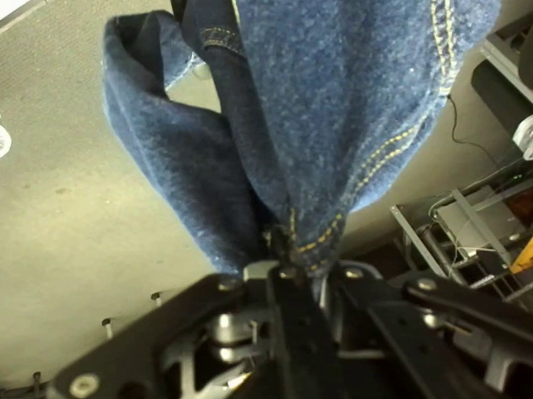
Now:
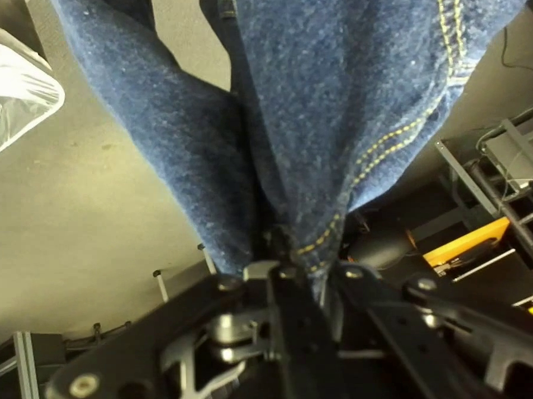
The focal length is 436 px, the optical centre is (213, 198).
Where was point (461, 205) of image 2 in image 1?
[414, 268]
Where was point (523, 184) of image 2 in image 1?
[471, 253]
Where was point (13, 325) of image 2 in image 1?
out of view
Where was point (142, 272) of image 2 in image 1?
[91, 319]
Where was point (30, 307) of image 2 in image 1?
out of view
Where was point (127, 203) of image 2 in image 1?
[79, 249]
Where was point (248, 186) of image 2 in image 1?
moved
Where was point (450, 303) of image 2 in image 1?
on the gripper
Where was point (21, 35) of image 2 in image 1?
out of view
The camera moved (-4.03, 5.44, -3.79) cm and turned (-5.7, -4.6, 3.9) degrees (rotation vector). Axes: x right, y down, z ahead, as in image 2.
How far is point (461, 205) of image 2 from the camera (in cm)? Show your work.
In image 1: (414, 268)
Lens distortion: small
With the camera's turn undone = (414, 268) rotated by (5.7, 4.6, -3.9) degrees = (459, 211)
Shift in y = 211 − 205 = 6 px, too small to triangulate
Estimated depth ≈ 405.2 cm
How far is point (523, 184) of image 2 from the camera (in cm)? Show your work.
In image 1: (471, 253)
Lens distortion: small
With the camera's turn undone = (471, 253) rotated by (5.7, 4.6, -3.9) degrees = (521, 191)
Shift in y = 191 − 184 = 7 px, too small to triangulate
Estimated depth ≈ 345.4 cm
